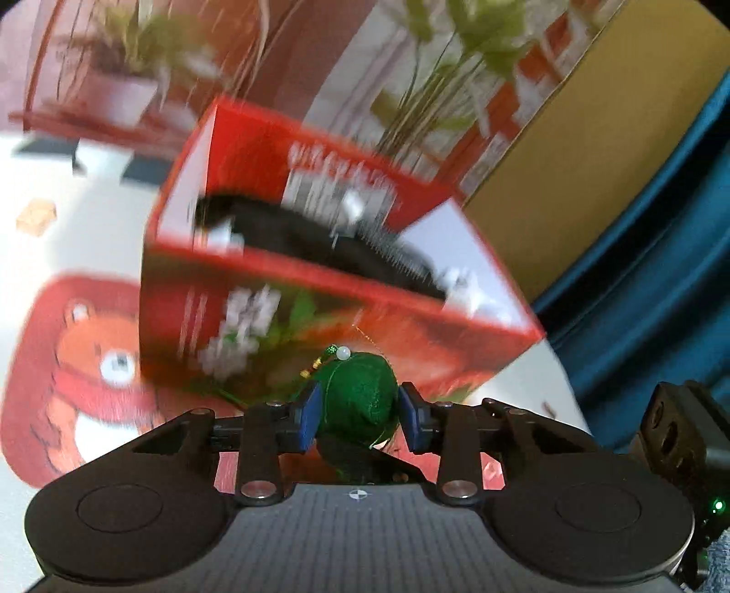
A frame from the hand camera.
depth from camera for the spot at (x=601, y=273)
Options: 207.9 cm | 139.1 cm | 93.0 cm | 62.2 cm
62.2 cm
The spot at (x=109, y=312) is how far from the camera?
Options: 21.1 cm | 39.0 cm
21.1 cm
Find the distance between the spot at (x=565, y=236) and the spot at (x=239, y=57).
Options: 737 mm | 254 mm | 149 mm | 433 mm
737 mm
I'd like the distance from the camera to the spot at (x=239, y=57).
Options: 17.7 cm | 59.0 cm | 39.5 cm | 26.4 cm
39.5 cm
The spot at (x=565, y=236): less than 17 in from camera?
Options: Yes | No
No
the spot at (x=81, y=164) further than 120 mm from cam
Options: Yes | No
Yes
